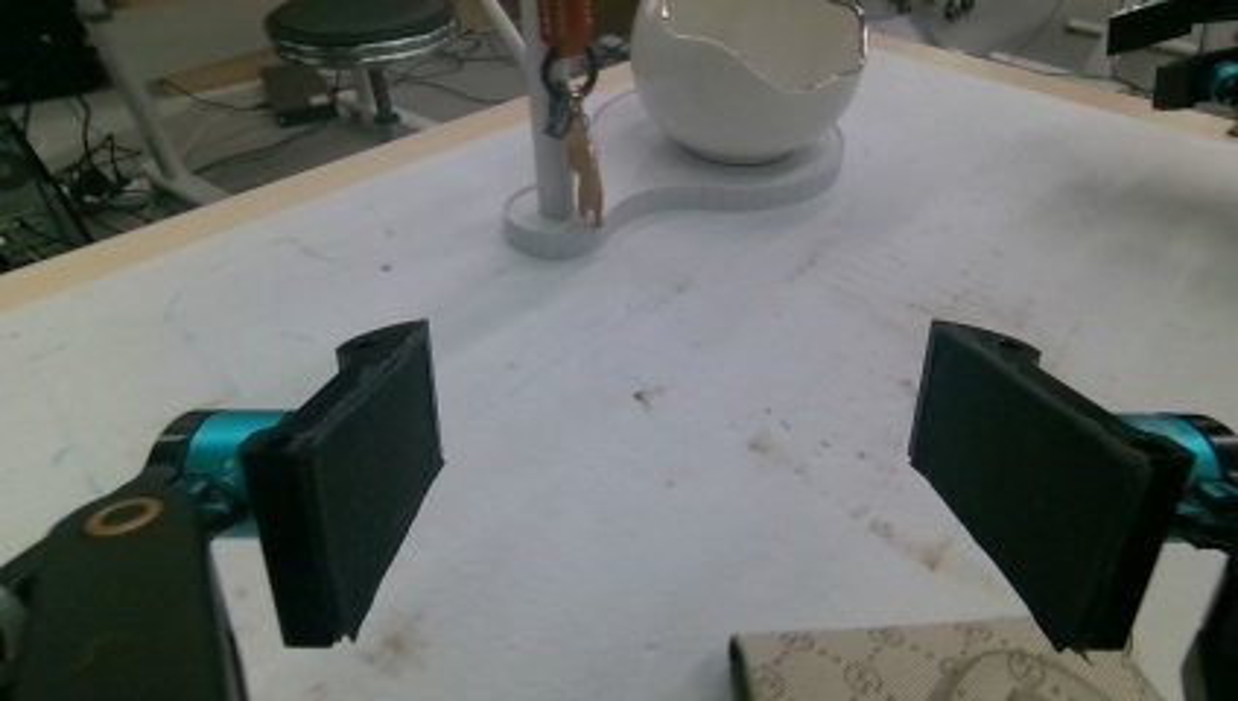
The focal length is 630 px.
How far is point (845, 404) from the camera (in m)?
0.259
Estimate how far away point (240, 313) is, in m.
0.291
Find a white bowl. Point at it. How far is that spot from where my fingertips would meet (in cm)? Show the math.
Where the fingertips would meet: at (676, 386), depth ≈ 11.2 cm
White bowl: at (746, 65), depth ≈ 31.8 cm
Forward = object depth - fingertip depth = 31.8 - 11.2 = 20.6 cm
Right of the fingertips ≈ 5.5 cm
Down from the fingertips ≈ -14.9 cm
Distance = √(forward² + right² + down²) = √(20.6² + 5.5² + (-14.9)²) = 26.0 cm
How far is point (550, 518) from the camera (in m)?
0.215
